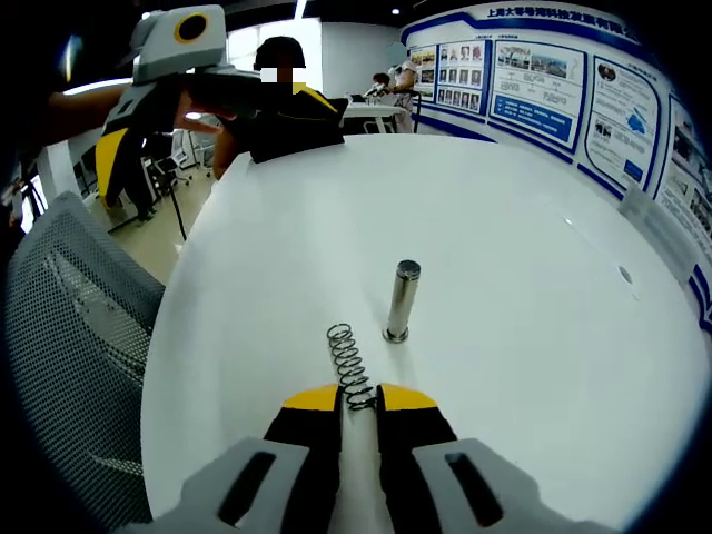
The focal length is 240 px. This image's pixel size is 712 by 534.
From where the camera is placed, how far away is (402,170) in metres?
0.36

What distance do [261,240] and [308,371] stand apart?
5.82 inches

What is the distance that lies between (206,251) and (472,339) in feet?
0.85

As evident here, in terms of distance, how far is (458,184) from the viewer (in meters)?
0.33

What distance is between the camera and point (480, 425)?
0.326 feet

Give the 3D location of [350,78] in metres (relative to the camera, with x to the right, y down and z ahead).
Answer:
(-0.169, -3.641, 3.212)

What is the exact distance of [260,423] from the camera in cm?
10.3

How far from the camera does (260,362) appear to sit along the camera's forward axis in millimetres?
131

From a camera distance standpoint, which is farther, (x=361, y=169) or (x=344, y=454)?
(x=361, y=169)

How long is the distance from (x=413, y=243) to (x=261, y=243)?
148 mm

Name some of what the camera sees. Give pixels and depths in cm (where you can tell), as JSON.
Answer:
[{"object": "mesh chair", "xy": [67, 368]}, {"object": "spring", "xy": [347, 363], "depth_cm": 12.9}, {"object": "pin", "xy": [401, 298], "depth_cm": 11.6}]

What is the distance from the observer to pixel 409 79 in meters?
1.66

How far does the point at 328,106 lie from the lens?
0.14 meters

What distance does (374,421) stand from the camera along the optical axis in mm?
107

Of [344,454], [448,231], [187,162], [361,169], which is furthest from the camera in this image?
[187,162]

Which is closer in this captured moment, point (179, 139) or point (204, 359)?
point (204, 359)

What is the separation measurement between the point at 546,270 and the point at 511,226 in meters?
0.08

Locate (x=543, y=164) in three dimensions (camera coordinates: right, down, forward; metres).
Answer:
(0.689, -0.418, 0.606)
